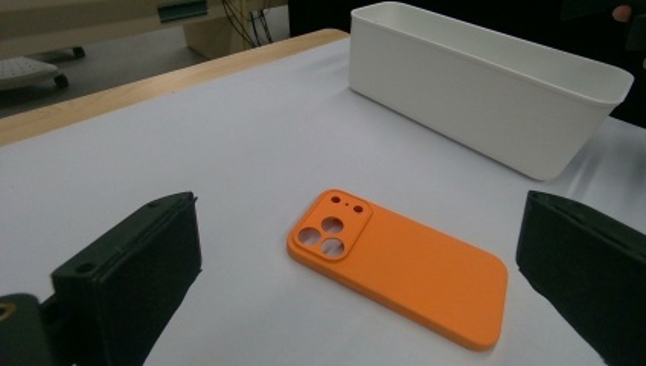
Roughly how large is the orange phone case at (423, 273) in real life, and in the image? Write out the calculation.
Real size ≈ 14.8 cm
Edges: (306, 213), (502, 313)
Size in the image = √((502 - 306)² + (313 - 213)²) = 220 px
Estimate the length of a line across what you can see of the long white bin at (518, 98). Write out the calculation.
Real size ≈ 25.5 cm
Edges: (350, 55), (595, 129)
Size in the image = √((595 - 350)² + (129 - 55)²) = 256 px
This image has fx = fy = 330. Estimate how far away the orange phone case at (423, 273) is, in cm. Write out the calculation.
Distance from the camera = focal length × real size / size in the image = 330 × 14.8 / 220 = 22.2 cm
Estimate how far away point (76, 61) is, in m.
1.698
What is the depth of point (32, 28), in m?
1.045
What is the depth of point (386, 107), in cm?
41.1
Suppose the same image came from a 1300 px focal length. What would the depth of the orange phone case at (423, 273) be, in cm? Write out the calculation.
Distance from the camera = focal length × real size / size in the image = 1300 × 14.8 / 220 = 87.5 cm
